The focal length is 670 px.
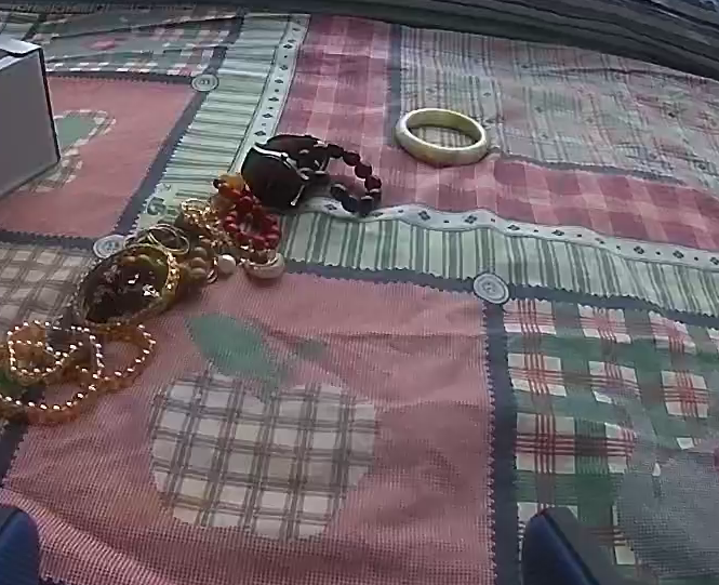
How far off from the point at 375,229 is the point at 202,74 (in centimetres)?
27.8

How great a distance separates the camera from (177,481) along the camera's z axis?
0.295 meters

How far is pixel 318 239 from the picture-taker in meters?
0.437

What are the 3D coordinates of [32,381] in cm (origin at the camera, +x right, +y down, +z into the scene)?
(-17.4, 4.7, 32.3)

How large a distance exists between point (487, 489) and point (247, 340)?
0.154 meters

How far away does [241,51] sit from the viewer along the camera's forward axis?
2.080 feet

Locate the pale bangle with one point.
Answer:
(439, 134)

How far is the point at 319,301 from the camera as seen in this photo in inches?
15.62

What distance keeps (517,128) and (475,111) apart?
4.2cm

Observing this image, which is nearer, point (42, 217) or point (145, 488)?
point (145, 488)

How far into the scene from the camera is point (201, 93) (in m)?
0.578

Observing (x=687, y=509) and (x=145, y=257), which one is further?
(x=145, y=257)

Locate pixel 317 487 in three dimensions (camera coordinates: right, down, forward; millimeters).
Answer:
(-19, 91, 303)

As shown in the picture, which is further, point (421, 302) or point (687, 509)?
point (421, 302)

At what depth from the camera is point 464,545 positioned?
0.289 m

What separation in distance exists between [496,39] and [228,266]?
0.484 meters

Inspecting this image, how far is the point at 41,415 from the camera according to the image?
1.015 ft

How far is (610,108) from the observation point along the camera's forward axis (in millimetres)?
633
